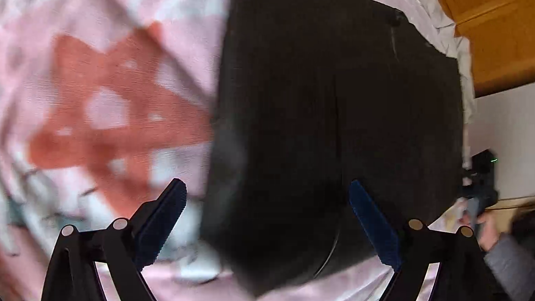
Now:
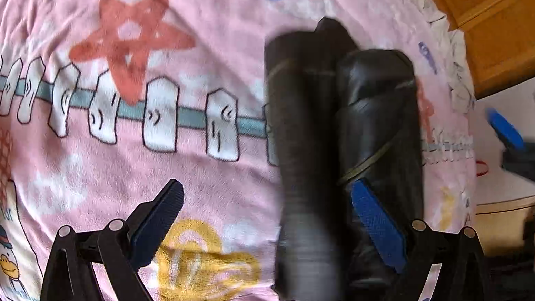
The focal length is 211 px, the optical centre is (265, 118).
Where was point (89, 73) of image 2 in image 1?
[67, 189]
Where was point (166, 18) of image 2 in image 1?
[164, 79]
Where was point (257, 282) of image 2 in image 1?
out of view
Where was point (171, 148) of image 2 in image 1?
[218, 277]
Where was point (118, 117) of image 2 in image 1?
hidden
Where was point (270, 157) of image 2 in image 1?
hidden
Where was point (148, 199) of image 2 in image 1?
out of view
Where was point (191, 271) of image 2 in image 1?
out of view
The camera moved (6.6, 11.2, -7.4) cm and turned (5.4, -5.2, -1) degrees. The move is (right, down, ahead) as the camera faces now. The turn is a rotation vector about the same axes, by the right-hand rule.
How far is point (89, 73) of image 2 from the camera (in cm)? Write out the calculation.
Same point in image 1: (67, 189)
Lens distortion: too large to triangulate
Estimated depth ≈ 17.7 cm
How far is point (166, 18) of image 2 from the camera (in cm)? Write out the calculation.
Same point in image 1: (164, 79)
Lens distortion: too large to triangulate
Estimated depth ≈ 22.9 cm
